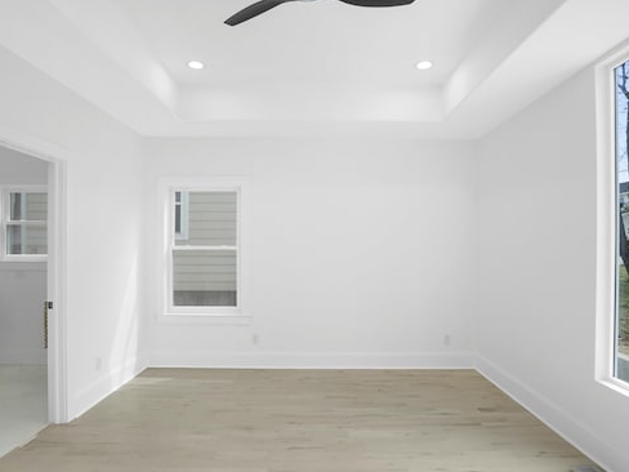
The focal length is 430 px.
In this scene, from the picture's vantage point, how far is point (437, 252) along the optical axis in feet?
15.2

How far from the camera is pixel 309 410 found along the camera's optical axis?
135 inches

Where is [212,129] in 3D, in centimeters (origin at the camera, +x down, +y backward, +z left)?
(-106, -430, 103)

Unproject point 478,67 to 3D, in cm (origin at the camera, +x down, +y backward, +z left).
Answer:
(-122, -312, -120)

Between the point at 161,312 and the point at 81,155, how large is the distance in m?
1.98

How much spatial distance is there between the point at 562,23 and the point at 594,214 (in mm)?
1165

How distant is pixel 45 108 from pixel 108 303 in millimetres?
1711

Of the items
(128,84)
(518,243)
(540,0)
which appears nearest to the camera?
(540,0)

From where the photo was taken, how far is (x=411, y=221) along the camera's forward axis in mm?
4648

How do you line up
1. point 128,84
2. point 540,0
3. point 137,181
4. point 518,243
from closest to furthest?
point 540,0, point 128,84, point 518,243, point 137,181

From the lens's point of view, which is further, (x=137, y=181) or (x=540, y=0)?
(x=137, y=181)

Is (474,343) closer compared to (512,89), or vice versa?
(512,89)

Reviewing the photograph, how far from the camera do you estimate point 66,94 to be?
3157 mm

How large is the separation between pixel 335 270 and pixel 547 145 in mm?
2331

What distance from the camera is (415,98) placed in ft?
13.1

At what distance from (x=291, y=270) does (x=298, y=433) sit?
1.93 m

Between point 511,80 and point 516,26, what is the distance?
1.71 feet

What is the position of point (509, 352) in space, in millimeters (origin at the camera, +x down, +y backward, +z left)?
(1060, -3857, -1772)

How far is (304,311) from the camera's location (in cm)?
464

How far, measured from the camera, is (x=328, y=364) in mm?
4609

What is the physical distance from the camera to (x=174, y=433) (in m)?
3.01

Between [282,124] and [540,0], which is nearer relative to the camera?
[540,0]

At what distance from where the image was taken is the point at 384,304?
4.63m
